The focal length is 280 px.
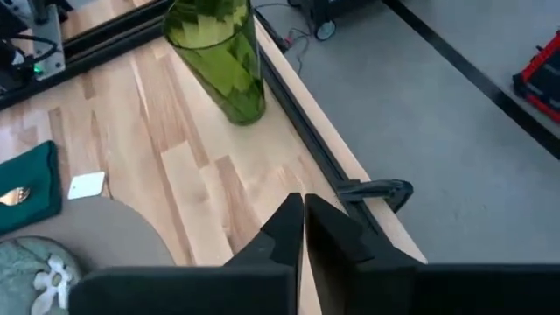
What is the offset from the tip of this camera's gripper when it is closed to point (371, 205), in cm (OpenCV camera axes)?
(9.4, 3.4, 20.9)

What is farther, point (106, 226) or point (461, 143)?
point (461, 143)

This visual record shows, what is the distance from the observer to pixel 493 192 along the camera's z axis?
1.070 m

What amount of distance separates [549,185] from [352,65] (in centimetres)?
92.1

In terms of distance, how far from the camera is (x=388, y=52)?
4.555 feet

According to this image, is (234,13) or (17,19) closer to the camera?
(234,13)

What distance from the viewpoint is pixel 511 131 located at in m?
1.151

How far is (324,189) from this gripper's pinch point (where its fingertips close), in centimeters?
24.0

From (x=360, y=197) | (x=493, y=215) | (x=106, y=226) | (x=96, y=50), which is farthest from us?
(x=493, y=215)

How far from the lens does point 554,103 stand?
1.095 metres

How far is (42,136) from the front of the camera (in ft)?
1.420

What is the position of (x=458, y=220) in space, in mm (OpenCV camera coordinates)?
(671, 232, 1047)

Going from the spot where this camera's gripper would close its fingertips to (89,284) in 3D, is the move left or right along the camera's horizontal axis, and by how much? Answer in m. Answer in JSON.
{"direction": "left", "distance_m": 0.034}

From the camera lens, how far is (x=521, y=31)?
133.8 centimetres

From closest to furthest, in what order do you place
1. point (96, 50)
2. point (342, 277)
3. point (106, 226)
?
point (342, 277) → point (106, 226) → point (96, 50)

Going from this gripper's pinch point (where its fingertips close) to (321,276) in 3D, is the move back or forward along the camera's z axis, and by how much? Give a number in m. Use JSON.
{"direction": "back", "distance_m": 0.026}

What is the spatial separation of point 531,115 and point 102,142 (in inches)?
59.76

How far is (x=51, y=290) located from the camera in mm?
329

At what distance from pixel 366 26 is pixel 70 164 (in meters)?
1.476

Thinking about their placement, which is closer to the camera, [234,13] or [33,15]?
[234,13]

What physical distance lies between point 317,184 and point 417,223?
2.913ft

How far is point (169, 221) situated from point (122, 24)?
0.375 m

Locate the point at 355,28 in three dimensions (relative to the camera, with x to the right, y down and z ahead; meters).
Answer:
(0.403, -0.677, 1.474)

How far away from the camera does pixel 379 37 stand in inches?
56.35

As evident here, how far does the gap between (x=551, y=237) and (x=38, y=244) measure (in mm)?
1416

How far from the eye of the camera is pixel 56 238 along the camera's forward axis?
0.358 metres

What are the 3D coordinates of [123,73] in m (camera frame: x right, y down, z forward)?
(-0.253, -0.138, 0.462)
